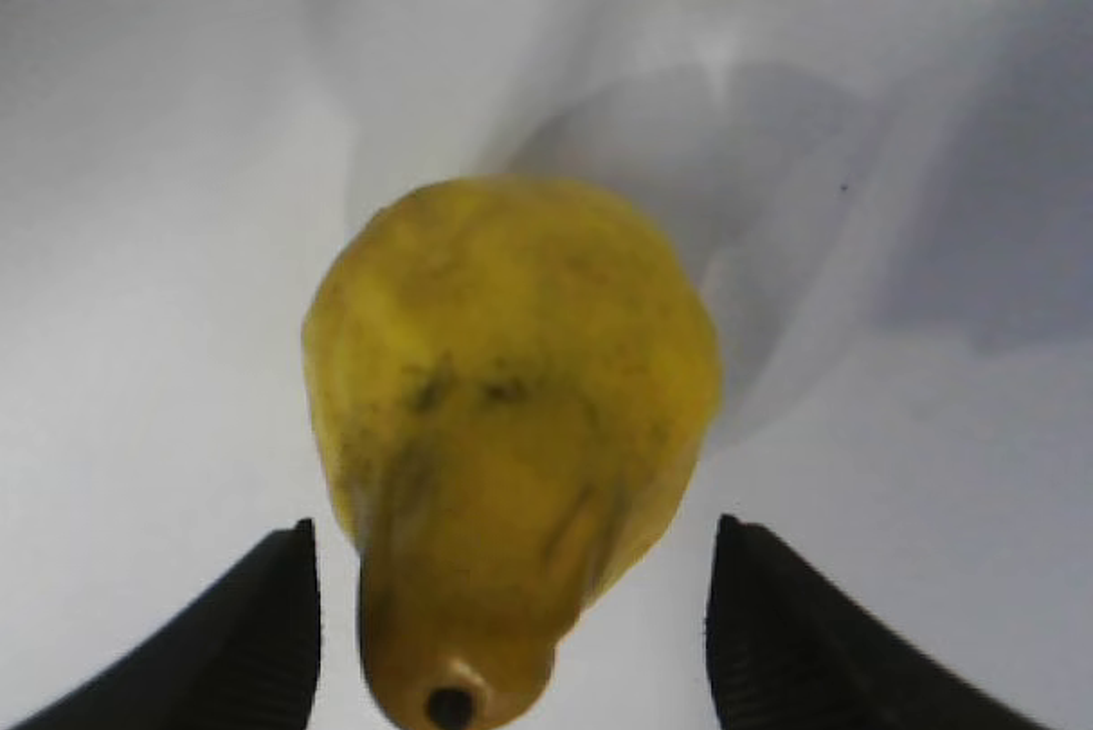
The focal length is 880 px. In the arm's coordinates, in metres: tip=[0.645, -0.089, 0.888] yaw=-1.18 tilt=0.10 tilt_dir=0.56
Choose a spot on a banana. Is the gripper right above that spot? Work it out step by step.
Banana: at (510, 337)
Where the gripper would land: (512, 585)
Offset right in the picture ≈ -0.001 m
Offset up in the picture ≈ 0.033 m
Picture right, in the arm's axes = (cos(yaw), sin(yaw)) = (cos(-1.18), sin(-1.18)) = (0.381, -0.925)
Picture up, in the arm's axes = (-sin(yaw), cos(yaw)) = (0.925, 0.381)
Move = offset right * picture right + offset up * picture up = -0.001 * (0.381, -0.925) + 0.033 * (0.925, 0.381) = (0.030, 0.013) m
Target = tip + move = (0.645, -0.089) + (0.030, 0.013) = (0.675, -0.076) m
Length of the move = sqrt(0.030^2 + 0.013^2) = 0.033 m
Lined up (within 0.02 m)? 0.033 >= 0.02, so no
